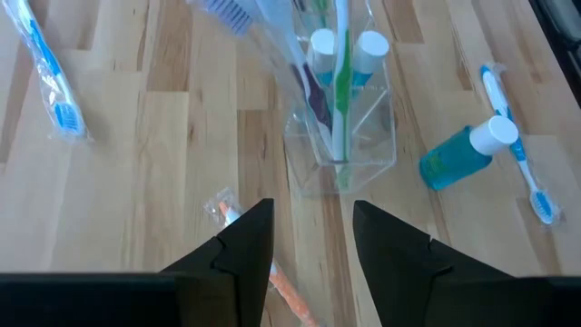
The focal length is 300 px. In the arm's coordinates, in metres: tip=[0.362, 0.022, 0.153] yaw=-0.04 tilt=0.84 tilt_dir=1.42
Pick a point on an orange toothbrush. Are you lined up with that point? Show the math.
Orange toothbrush: pixel (289, 295)
Where the gripper would land if lowered vertically: (284, 272)
Error right in the image ≈ 0.004 m
Error up in the image ≈ -0.017 m
Image right, in the arm's axes = (cos(yaw), sin(yaw)) = (cos(-0.04), sin(-0.04)) = (0.999, -0.040)
Image up, in the arm's axes = (-sin(yaw), cos(yaw)) = (0.040, 0.999)
Move = error right × image right + error up × image up = 0.004 × (0.999, -0.040) + (-0.017) × (0.040, 0.999) = (0.003, -0.017) m
New position = tip + move = (0.362, 0.022) + (0.003, -0.017) = (0.365, 0.005) m
Distance to move = √(0.003² + (-0.017)²) = 0.017 m
Lined up (within 0.02 m)? 0.017 < 0.02, so yes
